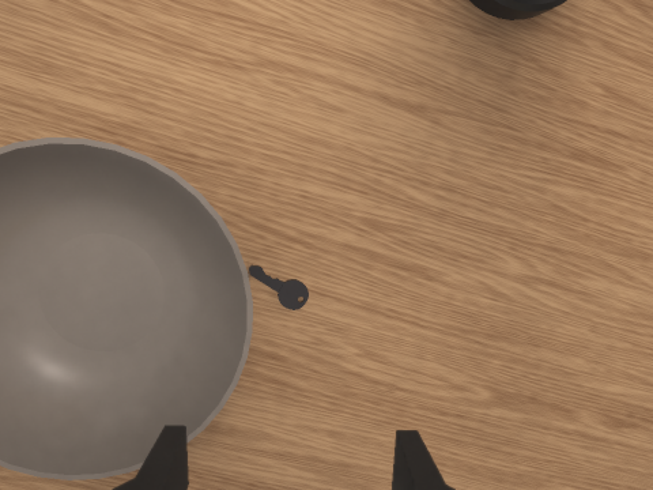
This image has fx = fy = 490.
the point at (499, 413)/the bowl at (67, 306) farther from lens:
The point at (499, 413).
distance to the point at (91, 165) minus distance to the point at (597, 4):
-70 mm.
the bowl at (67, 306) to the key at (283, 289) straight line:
133 mm.
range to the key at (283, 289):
310 mm.
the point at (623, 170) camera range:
343 mm.
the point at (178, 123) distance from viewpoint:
286 mm.
